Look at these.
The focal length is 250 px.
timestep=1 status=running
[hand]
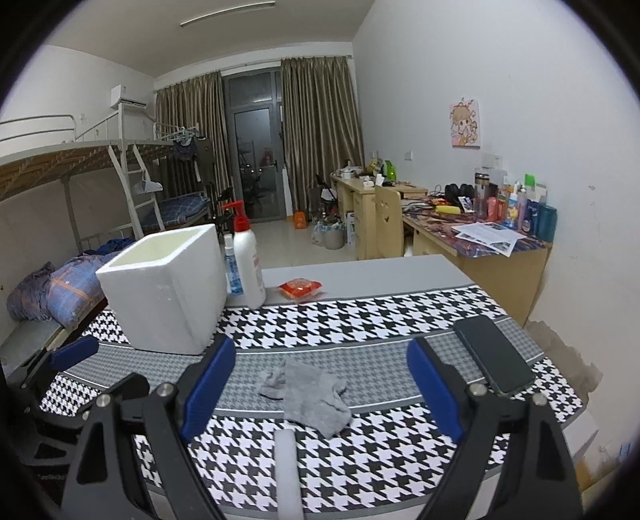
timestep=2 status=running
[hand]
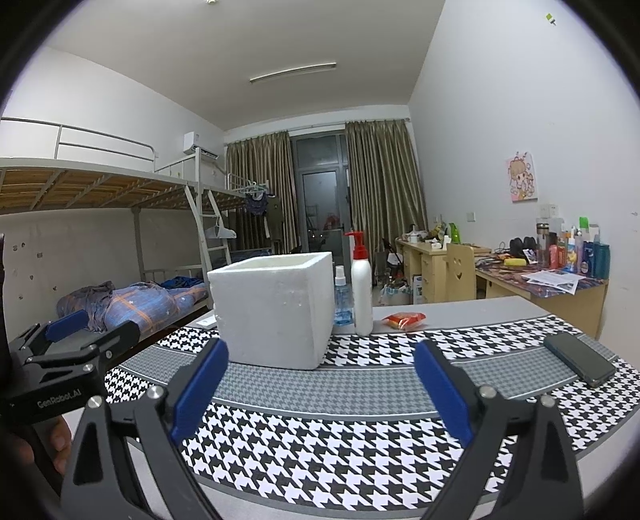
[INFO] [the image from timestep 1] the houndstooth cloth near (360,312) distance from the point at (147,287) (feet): 1.1
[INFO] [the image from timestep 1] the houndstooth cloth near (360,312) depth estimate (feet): 1.4
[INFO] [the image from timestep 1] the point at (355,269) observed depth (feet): 1.9
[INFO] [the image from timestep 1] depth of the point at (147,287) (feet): 0.9
